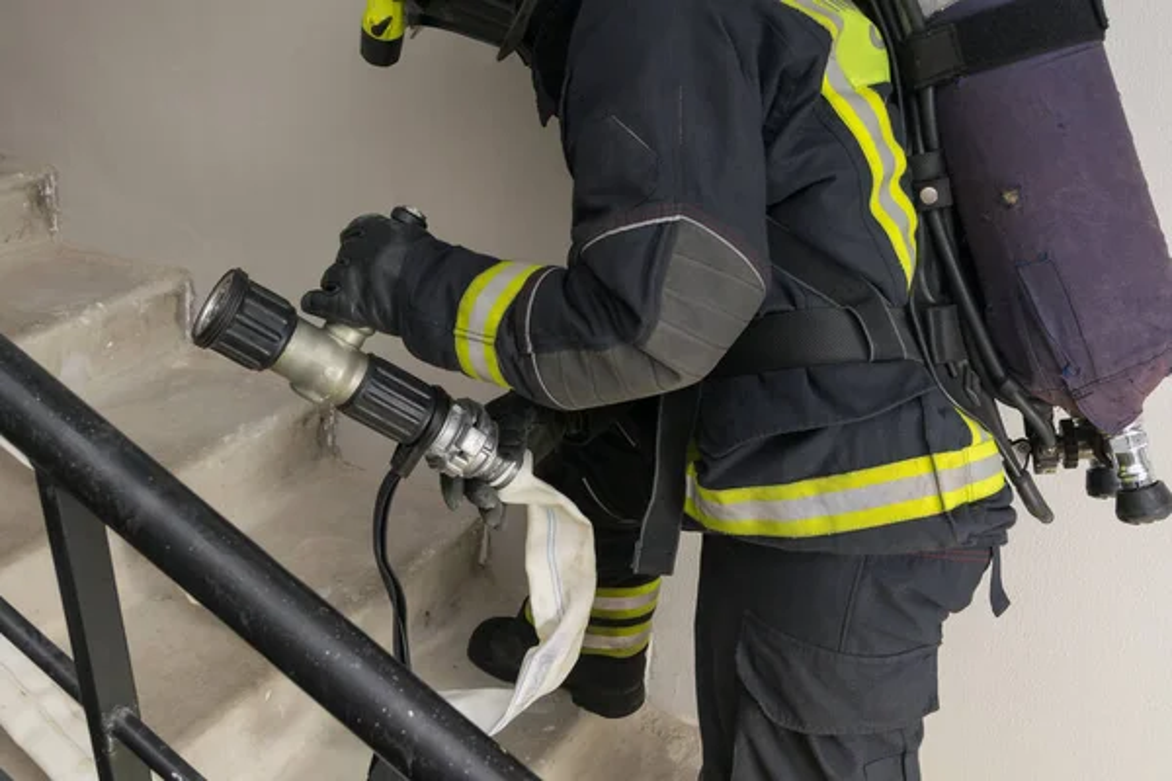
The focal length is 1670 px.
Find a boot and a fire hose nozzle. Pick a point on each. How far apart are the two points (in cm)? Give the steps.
Boot: pixel (592, 668), depth: about 229.3 cm
Fire hose nozzle: pixel (348, 379), depth: about 167.2 cm
Gap in the image plane: about 46.5 cm
Depth gap = 229.3 - 167.2 = 62.1 cm
Total distance = sqrt(gap in the image plane^2 + depth gap^2) = sqrt(46.5^2 + 62.1^2) = 77.6 cm
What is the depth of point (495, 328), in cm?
165.7
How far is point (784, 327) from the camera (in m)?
1.681
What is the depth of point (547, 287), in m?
1.633
